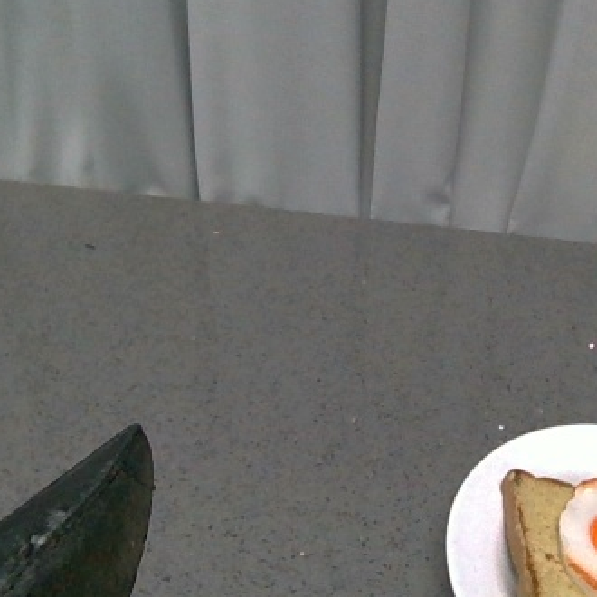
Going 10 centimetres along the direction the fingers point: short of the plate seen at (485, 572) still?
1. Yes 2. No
1
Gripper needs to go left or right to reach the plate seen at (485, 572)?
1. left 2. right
2
